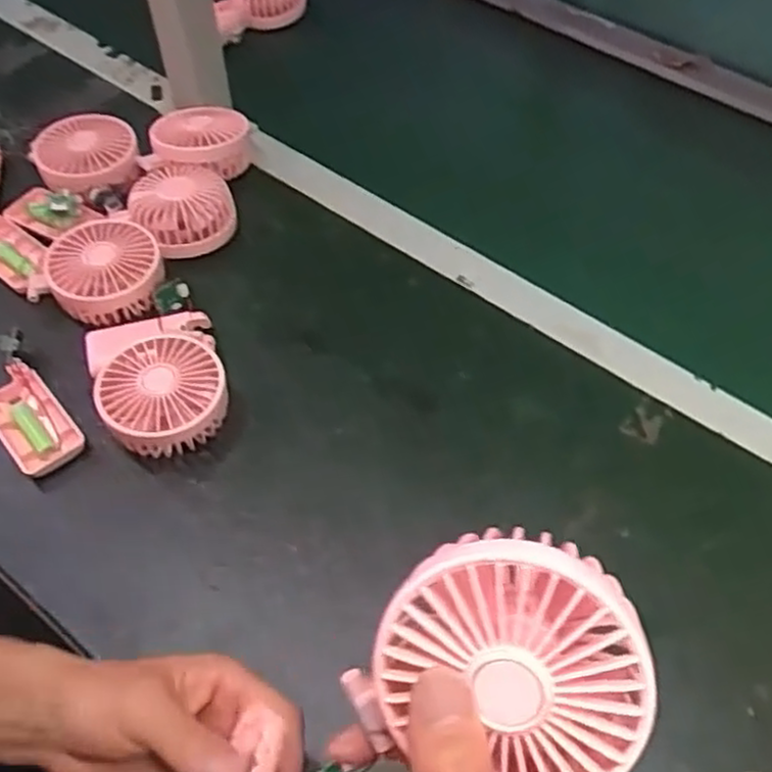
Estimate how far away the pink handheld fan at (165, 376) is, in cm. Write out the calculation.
Edges: (142, 320), (171, 456)
Real size ~ 10.2 cm
Size in pixels = sqrt((171 - 142)**2 + (456 - 320)**2) = 139 px
Focal length ~ 770 px
Distance from the camera = focal length * real size / size in pixels = 770 * 10.2 / 139 = 56.5 cm
